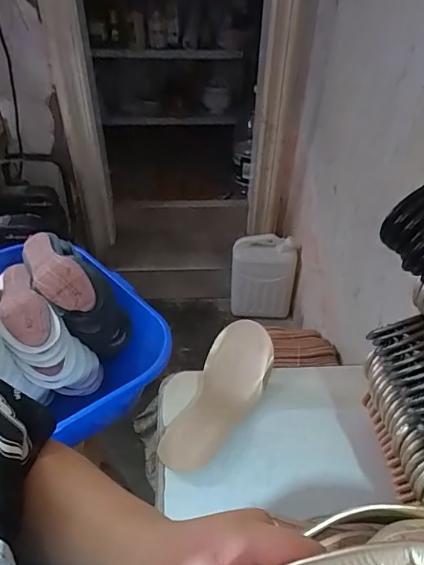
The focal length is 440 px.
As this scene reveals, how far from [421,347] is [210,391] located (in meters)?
0.303

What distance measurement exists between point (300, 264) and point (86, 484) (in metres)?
1.548

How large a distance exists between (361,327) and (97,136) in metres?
1.251

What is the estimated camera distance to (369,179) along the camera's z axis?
1302 mm

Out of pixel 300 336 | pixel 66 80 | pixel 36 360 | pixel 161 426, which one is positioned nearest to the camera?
pixel 161 426

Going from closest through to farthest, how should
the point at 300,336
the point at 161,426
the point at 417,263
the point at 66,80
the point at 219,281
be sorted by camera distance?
the point at 417,263 → the point at 161,426 → the point at 300,336 → the point at 66,80 → the point at 219,281

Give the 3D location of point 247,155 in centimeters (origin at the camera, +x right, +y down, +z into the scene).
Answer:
(16.1, -51.4, 217.9)

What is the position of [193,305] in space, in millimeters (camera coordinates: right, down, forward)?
(-87, 143, 2115)

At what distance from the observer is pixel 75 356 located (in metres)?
0.796

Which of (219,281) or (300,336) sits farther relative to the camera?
(219,281)

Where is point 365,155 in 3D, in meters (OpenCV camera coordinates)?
(0.421, -0.315, 1.319)

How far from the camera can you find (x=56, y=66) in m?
1.683

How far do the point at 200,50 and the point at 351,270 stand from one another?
5.146ft

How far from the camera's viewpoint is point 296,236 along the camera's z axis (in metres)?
1.824

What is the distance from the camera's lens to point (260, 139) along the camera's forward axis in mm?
2152

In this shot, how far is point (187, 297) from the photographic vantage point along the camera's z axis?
6.941 ft

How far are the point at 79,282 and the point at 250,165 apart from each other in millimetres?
1523

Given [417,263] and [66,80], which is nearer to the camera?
[417,263]

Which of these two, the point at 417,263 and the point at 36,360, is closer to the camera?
the point at 417,263

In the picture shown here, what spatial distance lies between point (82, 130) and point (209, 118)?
106.0 centimetres

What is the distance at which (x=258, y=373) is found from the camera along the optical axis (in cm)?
63.3

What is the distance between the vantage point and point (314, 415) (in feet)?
2.004

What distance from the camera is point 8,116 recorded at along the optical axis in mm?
1723
